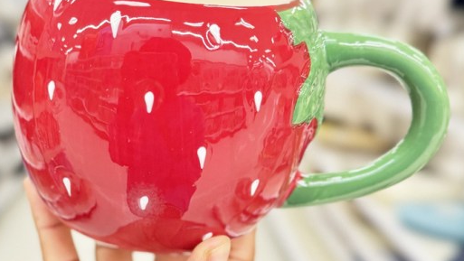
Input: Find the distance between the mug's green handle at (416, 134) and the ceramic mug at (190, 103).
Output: around 4 in
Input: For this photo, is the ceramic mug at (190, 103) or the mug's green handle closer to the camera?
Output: the ceramic mug
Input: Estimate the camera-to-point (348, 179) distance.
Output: around 10 in
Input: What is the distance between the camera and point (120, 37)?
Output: around 8 in
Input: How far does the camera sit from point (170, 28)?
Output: around 8 in
